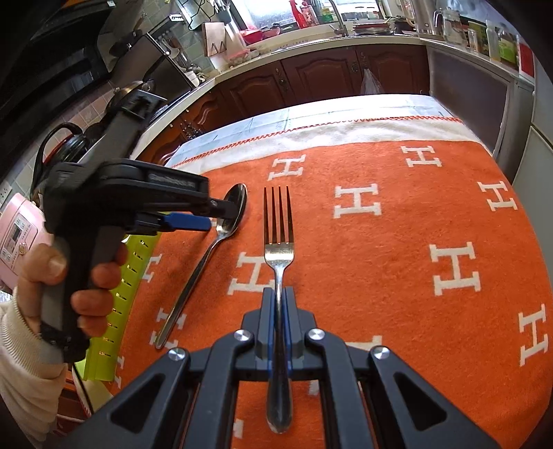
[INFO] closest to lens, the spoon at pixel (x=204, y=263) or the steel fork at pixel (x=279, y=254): the steel fork
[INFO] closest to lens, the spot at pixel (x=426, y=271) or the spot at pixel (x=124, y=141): the spot at pixel (x=124, y=141)
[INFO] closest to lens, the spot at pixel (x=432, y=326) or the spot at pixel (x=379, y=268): the spot at pixel (x=432, y=326)
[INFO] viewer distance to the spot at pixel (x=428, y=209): 16.0 centimeters
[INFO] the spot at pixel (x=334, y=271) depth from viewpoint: 16.2 centimeters
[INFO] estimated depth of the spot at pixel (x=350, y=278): 15.5 centimeters
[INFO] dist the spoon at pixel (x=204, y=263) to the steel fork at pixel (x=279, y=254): 10.3 centimeters
